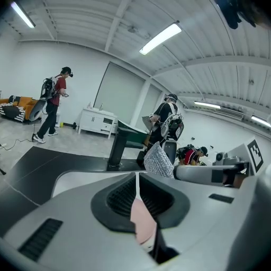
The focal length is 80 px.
The depth of the spot at x=72, y=123 is 2.22 m.
For the spot at x=143, y=90 versus the spot at x=106, y=65, closer to the camera is the spot at x=106, y=65.
The spot at x=207, y=114 has a depth from the camera of 3.29 m.
Between the spot at x=184, y=92 and the spot at x=125, y=125, the one that comes first in depth is the spot at x=125, y=125.
The distance from the camera to the spot at x=170, y=82 is 2.83 m.
